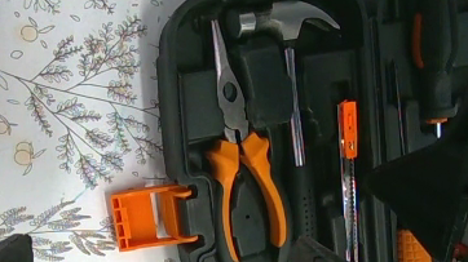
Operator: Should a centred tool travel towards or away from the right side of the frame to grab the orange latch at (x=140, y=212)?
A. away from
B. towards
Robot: A
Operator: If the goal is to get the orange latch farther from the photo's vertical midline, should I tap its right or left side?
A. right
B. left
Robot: A
